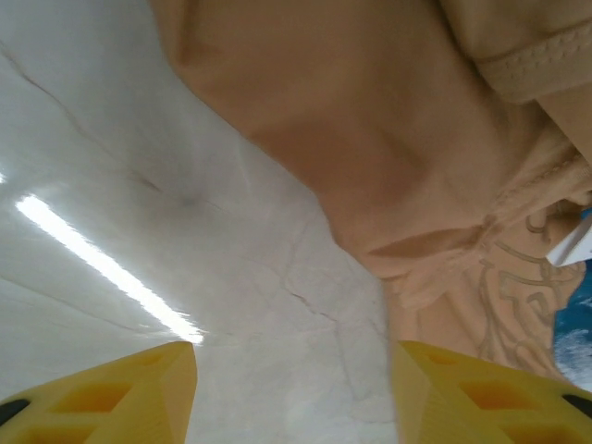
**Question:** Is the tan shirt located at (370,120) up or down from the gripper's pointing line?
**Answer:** Up

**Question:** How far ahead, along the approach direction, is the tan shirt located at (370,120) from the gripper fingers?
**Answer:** 0.037 metres

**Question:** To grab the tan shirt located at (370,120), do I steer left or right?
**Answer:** Right

